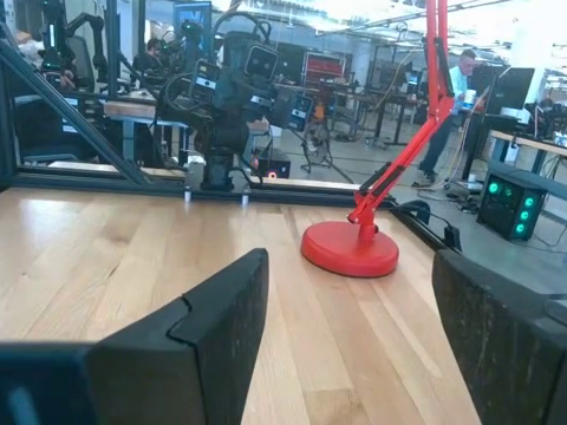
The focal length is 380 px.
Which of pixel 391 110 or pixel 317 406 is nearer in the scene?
pixel 317 406

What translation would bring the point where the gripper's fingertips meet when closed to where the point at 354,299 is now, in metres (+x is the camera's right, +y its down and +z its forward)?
(0.069, 0.088, 0.356)

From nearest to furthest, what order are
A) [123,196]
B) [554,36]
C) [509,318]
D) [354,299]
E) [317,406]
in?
[509,318] → [317,406] → [354,299] → [123,196] → [554,36]

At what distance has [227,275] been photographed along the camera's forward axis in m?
0.09

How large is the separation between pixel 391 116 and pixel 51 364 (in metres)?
4.97

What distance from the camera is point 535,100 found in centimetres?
348.4

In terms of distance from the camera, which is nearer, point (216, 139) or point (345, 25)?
point (216, 139)

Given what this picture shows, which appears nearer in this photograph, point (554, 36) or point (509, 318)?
point (509, 318)

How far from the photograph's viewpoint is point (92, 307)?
0.40 m

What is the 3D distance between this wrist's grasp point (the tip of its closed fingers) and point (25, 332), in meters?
0.36

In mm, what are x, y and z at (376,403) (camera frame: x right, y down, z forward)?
(78, 160, 314)

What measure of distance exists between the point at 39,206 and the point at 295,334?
470mm

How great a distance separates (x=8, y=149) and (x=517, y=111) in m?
4.01

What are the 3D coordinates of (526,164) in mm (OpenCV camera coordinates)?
(2430, -478, 3618)

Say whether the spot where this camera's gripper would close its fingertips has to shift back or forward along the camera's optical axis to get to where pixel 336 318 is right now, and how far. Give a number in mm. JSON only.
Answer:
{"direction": "forward", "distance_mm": 316}

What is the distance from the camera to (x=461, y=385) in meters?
0.34

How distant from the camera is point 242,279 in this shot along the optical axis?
0.09 metres

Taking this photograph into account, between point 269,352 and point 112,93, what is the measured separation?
81.02 inches

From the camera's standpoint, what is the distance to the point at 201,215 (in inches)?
25.81

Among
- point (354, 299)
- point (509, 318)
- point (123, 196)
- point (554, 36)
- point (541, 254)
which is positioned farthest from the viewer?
point (554, 36)

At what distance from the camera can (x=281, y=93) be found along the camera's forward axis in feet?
1.89

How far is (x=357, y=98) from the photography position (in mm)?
4585

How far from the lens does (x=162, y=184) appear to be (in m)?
0.73

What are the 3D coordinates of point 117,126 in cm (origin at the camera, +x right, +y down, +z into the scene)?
(-80.7, -41.9, 193.8)

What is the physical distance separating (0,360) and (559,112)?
4198mm

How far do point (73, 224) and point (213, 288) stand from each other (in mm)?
563

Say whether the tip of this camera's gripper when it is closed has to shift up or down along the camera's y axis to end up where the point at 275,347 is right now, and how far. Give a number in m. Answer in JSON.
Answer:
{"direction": "down", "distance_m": 0.112}
